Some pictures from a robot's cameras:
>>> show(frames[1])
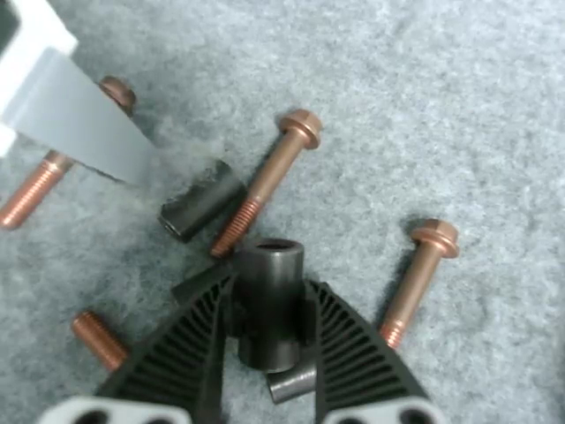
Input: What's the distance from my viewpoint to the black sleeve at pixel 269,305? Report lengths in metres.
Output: ~0.118 metres
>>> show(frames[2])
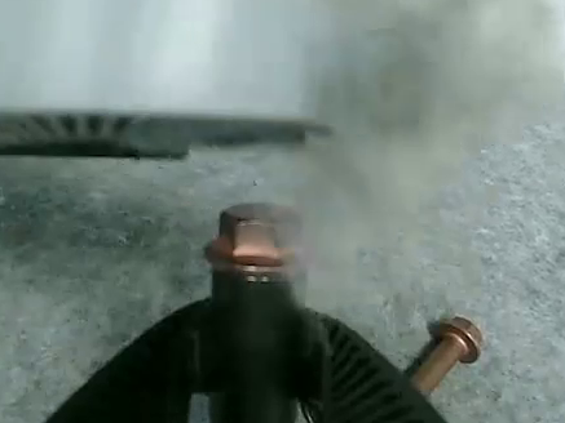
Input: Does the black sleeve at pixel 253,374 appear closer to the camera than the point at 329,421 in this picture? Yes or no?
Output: no
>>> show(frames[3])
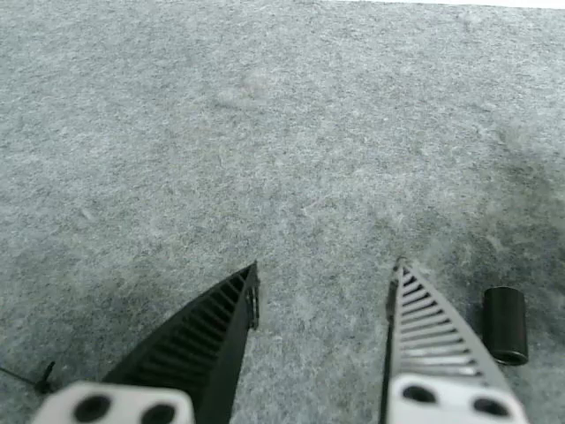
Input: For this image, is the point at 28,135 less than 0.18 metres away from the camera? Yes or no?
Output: no
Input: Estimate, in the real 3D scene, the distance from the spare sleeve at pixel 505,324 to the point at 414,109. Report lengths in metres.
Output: ~0.166 metres
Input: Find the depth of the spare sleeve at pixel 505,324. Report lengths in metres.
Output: ~0.182 metres
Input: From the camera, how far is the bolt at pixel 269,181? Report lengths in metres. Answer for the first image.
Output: ~0.163 metres
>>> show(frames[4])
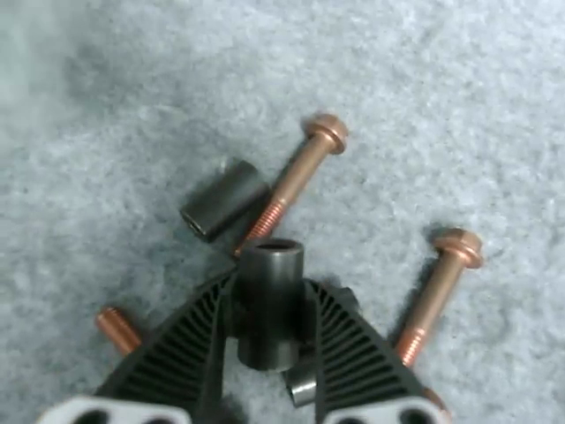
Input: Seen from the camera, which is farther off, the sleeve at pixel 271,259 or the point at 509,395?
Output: the point at 509,395
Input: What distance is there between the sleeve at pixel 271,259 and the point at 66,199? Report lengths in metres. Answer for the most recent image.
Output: ~0.098 metres
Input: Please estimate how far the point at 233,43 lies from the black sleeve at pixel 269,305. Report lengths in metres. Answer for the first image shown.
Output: ~0.136 metres
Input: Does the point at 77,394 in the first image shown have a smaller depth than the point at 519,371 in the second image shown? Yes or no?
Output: yes
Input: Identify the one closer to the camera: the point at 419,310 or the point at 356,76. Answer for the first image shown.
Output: the point at 419,310
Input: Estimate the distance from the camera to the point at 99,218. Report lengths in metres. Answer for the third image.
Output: ~0.235 metres
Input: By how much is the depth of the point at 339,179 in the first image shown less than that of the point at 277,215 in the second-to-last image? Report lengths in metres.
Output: 0.060 metres
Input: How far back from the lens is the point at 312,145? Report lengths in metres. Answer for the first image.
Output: ~0.174 metres
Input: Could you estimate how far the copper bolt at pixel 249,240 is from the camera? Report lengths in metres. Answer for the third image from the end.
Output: ~0.111 metres
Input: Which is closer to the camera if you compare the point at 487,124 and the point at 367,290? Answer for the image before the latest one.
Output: the point at 367,290
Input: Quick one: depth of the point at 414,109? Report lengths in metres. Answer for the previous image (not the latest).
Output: ~0.290 metres
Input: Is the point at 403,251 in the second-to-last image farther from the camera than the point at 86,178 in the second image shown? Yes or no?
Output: no
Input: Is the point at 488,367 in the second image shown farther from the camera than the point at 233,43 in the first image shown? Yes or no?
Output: yes
